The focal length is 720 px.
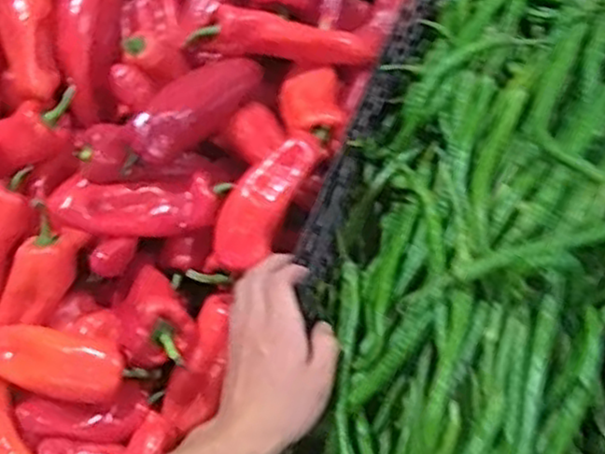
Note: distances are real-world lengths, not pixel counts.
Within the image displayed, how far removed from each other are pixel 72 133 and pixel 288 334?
295 mm

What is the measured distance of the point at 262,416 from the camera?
53.2 cm

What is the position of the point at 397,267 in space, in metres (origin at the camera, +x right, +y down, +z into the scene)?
(0.083, 0.034, 0.619)

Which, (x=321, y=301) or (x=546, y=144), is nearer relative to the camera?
(x=546, y=144)

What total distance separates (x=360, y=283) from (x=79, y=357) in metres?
0.244

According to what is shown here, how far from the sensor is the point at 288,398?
0.539 m

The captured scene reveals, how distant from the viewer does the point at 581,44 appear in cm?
65.2

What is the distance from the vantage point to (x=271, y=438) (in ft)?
1.739

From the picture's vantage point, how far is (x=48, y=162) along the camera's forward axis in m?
0.686

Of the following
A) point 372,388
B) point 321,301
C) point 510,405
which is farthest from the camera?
point 321,301

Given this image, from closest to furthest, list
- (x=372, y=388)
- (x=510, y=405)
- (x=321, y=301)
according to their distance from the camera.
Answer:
1. (x=510, y=405)
2. (x=372, y=388)
3. (x=321, y=301)

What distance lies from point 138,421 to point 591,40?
534mm

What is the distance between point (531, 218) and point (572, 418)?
0.152m

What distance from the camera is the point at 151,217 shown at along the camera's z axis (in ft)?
2.102

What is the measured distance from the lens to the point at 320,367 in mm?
559

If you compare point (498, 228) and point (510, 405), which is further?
point (498, 228)

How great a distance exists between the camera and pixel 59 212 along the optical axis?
2.095 ft

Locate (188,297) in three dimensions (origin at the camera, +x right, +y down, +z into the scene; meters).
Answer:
(-0.109, 0.066, 0.708)

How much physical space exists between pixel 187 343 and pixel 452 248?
0.233 metres

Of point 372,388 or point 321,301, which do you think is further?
point 321,301

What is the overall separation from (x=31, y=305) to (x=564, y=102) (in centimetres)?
51.8

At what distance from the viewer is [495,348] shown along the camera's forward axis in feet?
1.799

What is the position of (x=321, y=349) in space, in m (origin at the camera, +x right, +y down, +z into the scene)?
(0.016, 0.094, 0.567)
